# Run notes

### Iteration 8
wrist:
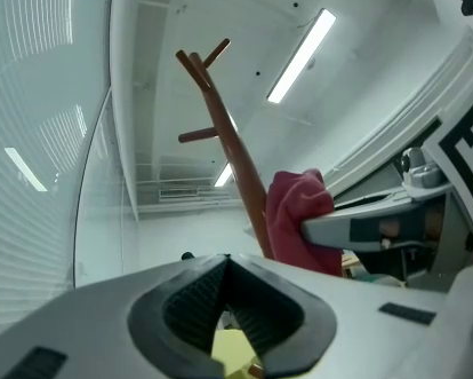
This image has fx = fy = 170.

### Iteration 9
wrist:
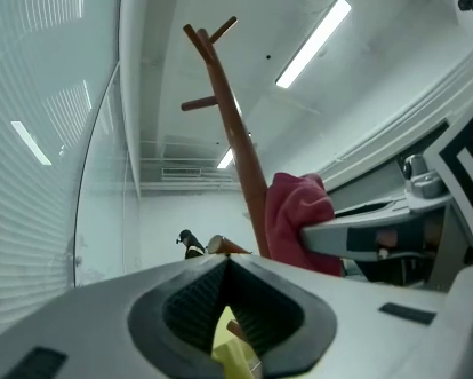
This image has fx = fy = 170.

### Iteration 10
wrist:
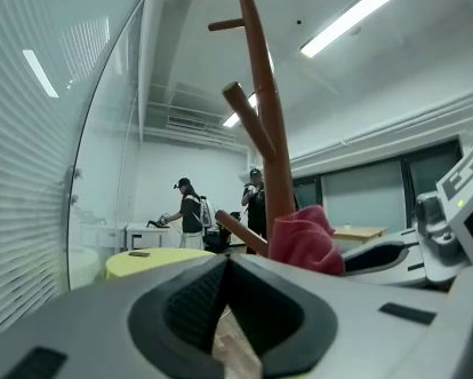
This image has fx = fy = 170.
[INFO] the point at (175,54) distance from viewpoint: 2.0 metres
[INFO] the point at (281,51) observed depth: 2.1 metres
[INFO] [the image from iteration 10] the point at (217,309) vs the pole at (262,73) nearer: The point at (217,309)
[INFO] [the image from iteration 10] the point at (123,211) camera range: 1.8 metres
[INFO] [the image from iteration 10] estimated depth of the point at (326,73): 2.3 metres
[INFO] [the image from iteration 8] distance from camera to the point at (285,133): 3.3 metres
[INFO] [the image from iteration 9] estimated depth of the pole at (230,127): 0.2 metres
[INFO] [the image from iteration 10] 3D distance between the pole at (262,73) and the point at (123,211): 2.1 metres
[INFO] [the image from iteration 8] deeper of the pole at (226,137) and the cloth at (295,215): The pole
